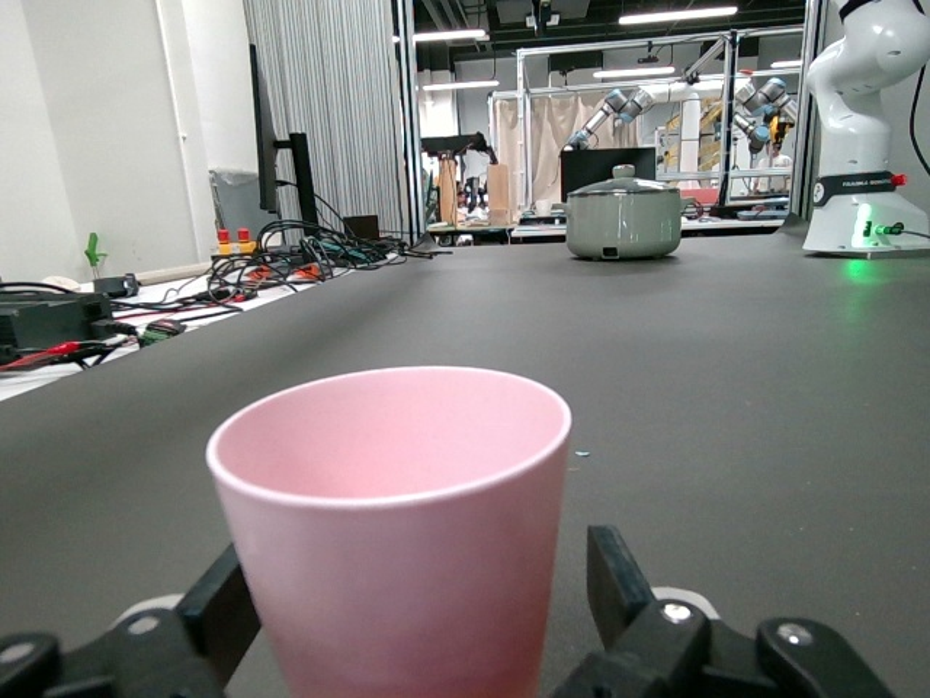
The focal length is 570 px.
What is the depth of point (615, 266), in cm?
108.7
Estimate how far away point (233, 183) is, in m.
2.620
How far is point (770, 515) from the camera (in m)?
0.221
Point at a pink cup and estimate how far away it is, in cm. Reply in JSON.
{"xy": [441, 578], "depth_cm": 9.3}
